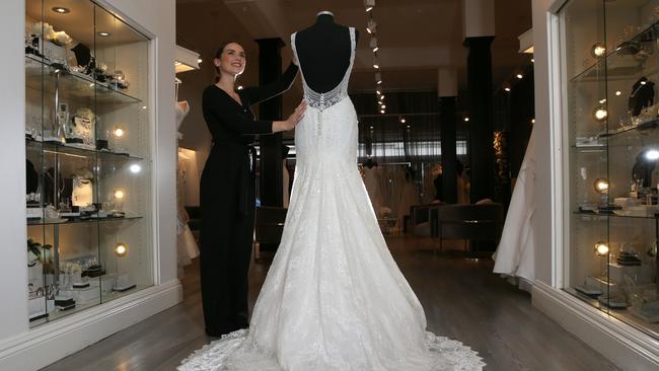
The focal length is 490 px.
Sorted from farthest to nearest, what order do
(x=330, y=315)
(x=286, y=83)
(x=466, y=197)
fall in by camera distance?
(x=466, y=197)
(x=286, y=83)
(x=330, y=315)

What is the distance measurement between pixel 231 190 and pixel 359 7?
6202 millimetres

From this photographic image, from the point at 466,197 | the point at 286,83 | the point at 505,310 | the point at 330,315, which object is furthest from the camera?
the point at 466,197

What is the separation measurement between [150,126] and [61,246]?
3.99 ft

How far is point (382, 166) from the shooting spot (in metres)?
14.2

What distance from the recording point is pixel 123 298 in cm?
327

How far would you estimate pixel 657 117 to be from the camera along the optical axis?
234cm

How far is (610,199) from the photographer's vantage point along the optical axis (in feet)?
9.23

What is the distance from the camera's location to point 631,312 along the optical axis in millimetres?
2459

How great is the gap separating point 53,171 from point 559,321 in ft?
10.5

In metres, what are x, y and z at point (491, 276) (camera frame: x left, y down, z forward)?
(-1.77, 0.99, 5.34)

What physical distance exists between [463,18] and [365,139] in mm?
6764

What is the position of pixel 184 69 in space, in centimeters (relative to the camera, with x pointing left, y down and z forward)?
(146, -117, 492)

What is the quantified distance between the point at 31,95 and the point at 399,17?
23.7 feet

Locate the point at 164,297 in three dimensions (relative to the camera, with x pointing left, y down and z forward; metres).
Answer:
(1.26, 0.86, 3.75)

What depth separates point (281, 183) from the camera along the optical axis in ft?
26.1

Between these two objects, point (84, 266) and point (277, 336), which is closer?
point (277, 336)

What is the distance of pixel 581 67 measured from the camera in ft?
10.3

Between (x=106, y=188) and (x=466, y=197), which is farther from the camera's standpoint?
(x=466, y=197)

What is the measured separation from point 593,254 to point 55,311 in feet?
10.3

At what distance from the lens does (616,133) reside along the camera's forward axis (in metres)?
2.78

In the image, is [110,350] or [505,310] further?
[505,310]

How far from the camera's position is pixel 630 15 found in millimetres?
2639
